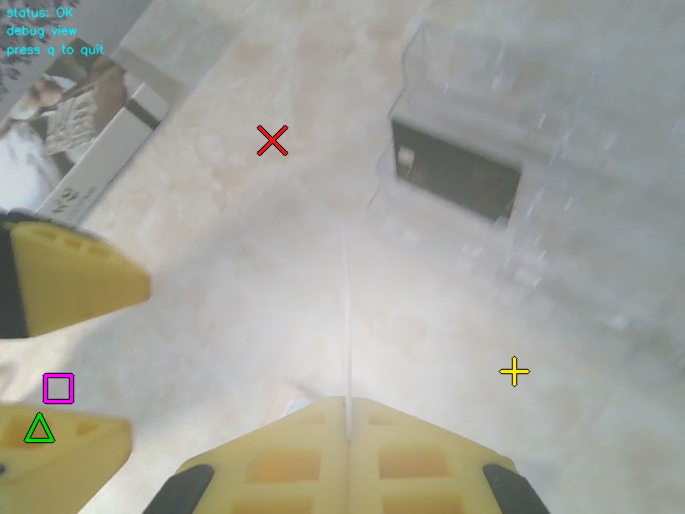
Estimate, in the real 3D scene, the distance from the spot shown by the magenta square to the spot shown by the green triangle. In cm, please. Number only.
32.4

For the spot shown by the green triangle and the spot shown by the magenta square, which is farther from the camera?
spot shown by the magenta square

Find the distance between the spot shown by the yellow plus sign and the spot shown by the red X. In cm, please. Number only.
27.8

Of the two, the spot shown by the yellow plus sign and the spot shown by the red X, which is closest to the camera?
spot shown by the yellow plus sign

